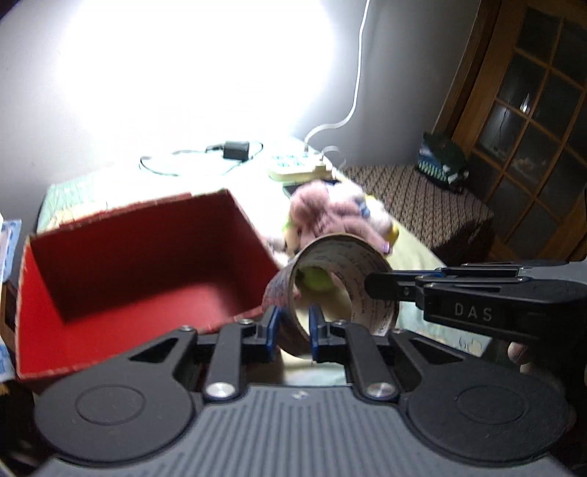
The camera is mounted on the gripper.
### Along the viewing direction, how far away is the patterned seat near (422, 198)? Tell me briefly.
The patterned seat near (422, 198) sits 104.5 cm from the camera.

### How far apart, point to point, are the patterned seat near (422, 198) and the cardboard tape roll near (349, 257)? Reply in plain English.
Straight-line distance, the patterned seat near (422, 198) to the cardboard tape roll near (349, 257): 98.6 cm.

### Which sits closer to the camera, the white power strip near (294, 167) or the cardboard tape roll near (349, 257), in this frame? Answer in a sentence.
Of the white power strip near (294, 167) and the cardboard tape roll near (349, 257), the lower depth value goes to the cardboard tape roll.

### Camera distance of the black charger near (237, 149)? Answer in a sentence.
The camera depth at the black charger near (237, 149) is 65.6 cm.

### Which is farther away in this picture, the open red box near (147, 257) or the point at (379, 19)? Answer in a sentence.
Looking at the open red box near (147, 257) and the point at (379, 19), the one further back is the point at (379, 19).

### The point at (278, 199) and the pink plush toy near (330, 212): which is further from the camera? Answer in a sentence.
As for the point at (278, 199) and the pink plush toy near (330, 212), the farther away is the point at (278, 199).

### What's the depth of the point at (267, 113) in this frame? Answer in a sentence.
Relative to the camera, the point at (267, 113) sits at a depth of 73.7 cm.

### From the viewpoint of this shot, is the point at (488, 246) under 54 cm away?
no

